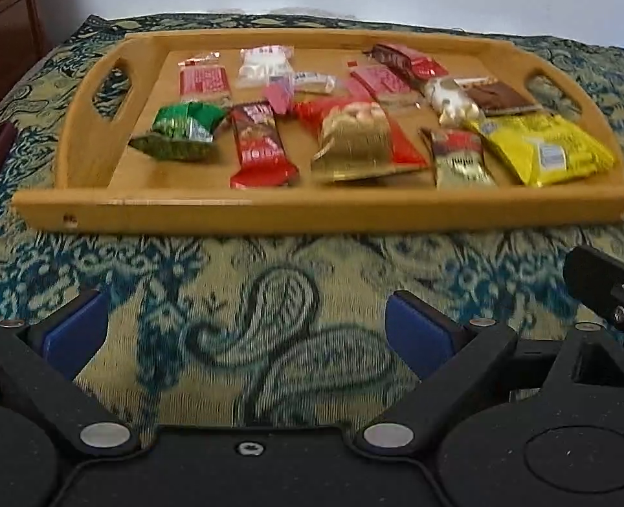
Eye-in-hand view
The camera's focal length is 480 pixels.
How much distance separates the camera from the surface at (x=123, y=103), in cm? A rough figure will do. about 32 cm
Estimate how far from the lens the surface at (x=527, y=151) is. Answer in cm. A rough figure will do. about 27 cm
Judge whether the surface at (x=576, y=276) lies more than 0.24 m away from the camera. no
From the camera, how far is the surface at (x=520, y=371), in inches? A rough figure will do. about 4 in
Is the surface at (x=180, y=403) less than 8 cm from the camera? no
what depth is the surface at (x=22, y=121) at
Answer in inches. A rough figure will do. about 13 in
